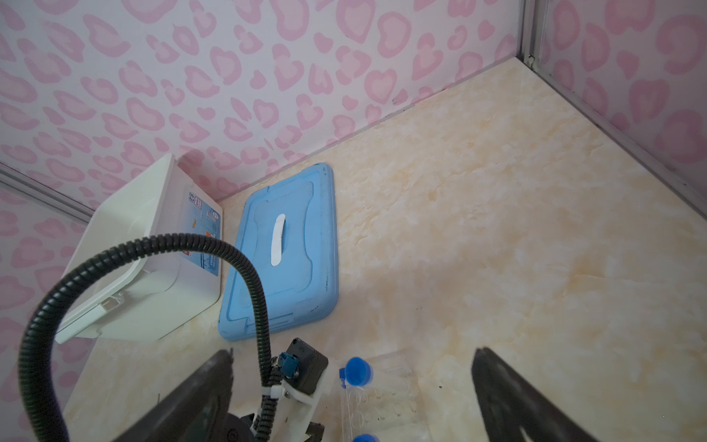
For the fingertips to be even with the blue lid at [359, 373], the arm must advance 0.046 meters.
